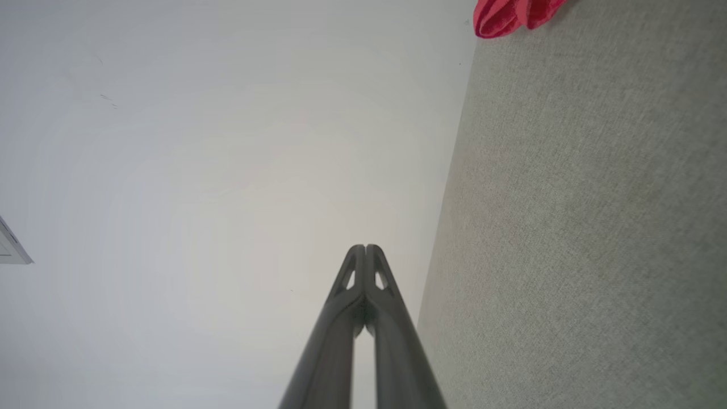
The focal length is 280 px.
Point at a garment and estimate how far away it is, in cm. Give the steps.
Position in the image: (501, 15)
Endpoints: (473, 19), (549, 19)
Size in the image = 549 − 473 = 76 px
True size ≈ 5.3 cm
Distance from the camera = focal length × true size ÷ size in the image = 280 × 5.3 ÷ 76 = 19.5 cm
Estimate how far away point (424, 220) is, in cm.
69.9
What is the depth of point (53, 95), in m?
0.479
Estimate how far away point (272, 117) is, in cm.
56.3
